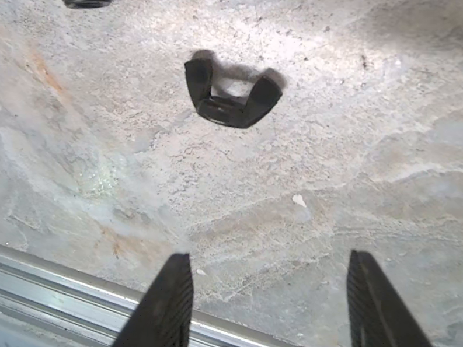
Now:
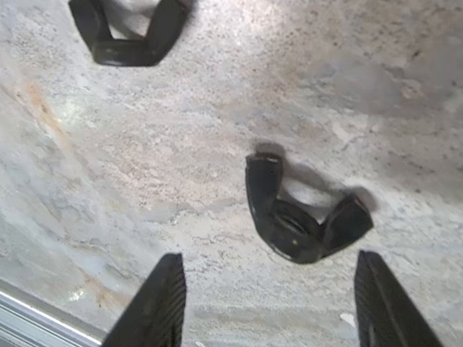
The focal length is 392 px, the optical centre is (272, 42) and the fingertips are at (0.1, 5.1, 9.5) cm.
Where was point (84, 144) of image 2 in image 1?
[78, 94]
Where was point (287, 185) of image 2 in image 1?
[220, 83]
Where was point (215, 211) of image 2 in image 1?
[179, 126]
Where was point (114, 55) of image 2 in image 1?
[81, 3]
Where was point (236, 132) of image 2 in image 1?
[176, 49]
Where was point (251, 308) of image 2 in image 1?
[228, 216]
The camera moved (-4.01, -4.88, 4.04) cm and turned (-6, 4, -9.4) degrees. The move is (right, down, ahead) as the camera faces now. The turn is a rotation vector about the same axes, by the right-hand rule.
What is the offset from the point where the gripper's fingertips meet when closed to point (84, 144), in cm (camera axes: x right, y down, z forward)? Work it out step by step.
Same point in image 1: (78, 94)
Lens distortion: small
With the camera's turn undone = (78, 94) rotated by (6, -4, 9.4) degrees = (41, 18)
Disparity in y = 18 - 144 = -126 px
Pixels from centre = 18 - 42 = -24 px
Depth = (focal length * move down - pixels from centre * move ahead) / disparity = (392 * (-4.88) - (-24) * 4.04) / (-126) = (-1912.96 - (-96.96)) / (-126) = -1816 / (-126) = 14.4 cm
Right of the camera ≈ -6.9 cm
Down from the camera ≈ 3.5 cm
From the fingertips = (right, down, depth) - fingertips = (-6.9, 3.5, 14.4) - (0.1, 5.1, 9.5) = (-7.0, -1.6, 4.9) cm
Would the fingertips close on that exact spot? no
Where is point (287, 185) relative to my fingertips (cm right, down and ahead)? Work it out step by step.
Same point in image 1: (220, 83)
Lens distortion: small
With the camera's turn undone = (220, 83) rotated by (6, -4, 9.4) degrees = (190, 31)
Disparity in y = 31 - 185 = -154 px
Pixels from centre = 31 - 42 = -11 px
Depth = (focal length * move down - pixels from centre * move ahead) / disparity = (392 * (-4.88) - (-11) * 4.04) / (-154) = (-1912.96 - (-44.44)) / (-154) = -1868.52 / (-154) = 12.1 cm
Right of the camera ≈ 0.5 cm
Down from the camera ≈ 4.1 cm
From the fingertips = (right, down, depth) - fingertips = (0.5, 4.1, 12.1) - (0.1, 5.1, 9.5) = (0.4, -1.0, 2.6) cm
Would the fingertips close on that exact spot? no
